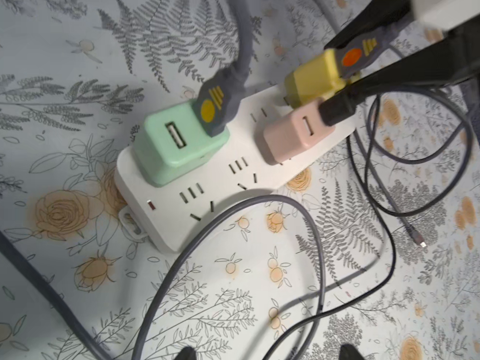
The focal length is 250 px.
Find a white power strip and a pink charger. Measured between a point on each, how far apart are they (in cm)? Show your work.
White power strip: pixel (174, 209), depth: about 15.6 cm
Pink charger: pixel (301, 129), depth: about 16.7 cm
Gap across the image: about 9.6 cm
Depth gap = 16.7 - 15.6 = 1.1 cm
Distance = sqrt(gap across the image^2 + depth gap^2) = sqrt(9.6^2 + 1.1^2) = 9.7 cm
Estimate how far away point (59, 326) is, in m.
0.141
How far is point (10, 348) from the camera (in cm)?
13.0
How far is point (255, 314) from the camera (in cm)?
20.1
